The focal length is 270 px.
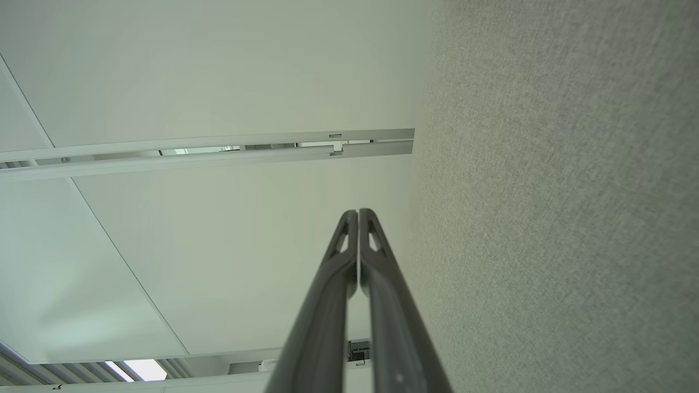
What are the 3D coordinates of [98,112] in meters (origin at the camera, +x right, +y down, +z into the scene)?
(-0.648, -0.214, 0.664)

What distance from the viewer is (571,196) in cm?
14.0

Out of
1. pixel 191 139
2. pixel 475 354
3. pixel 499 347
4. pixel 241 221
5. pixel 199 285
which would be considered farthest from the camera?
pixel 199 285

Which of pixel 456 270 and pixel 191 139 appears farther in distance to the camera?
pixel 191 139

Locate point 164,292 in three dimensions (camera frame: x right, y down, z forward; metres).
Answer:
(-0.727, 0.376, 1.029)

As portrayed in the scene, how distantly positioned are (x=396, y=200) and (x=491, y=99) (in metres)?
0.682

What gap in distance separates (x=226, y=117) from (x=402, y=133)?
0.475 meters

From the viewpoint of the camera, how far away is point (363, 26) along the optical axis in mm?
608

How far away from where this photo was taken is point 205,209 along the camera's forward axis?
83.9 cm

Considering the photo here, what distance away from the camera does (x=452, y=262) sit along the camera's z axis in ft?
0.915

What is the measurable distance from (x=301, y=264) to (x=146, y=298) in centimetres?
63.2

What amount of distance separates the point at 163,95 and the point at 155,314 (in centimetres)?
90.8

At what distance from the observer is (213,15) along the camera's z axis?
577 mm

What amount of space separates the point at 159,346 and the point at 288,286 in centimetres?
73.4

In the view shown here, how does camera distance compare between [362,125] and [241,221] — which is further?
[241,221]

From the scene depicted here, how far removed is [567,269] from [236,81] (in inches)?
28.42

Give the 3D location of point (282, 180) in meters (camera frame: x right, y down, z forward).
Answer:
(-0.206, -0.044, 0.809)

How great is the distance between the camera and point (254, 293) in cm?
107.6

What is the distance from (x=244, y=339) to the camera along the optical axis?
4.098ft

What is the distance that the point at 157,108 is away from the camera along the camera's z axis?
2.206 feet

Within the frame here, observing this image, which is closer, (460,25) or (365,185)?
(460,25)

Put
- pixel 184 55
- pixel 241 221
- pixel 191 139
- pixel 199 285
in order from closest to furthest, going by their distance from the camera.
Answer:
pixel 184 55 → pixel 191 139 → pixel 241 221 → pixel 199 285

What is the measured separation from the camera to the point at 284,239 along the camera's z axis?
93.3 cm
